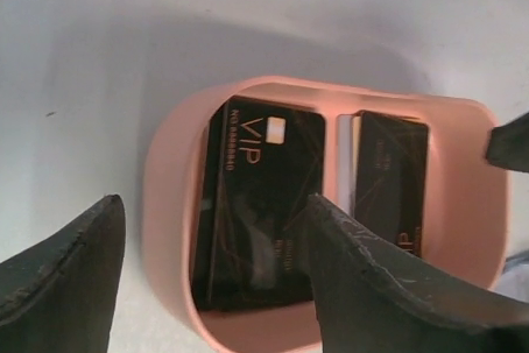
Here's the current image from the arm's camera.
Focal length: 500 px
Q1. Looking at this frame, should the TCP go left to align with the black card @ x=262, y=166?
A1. No

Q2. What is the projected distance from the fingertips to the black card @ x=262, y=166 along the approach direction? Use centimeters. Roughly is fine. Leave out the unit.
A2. 5

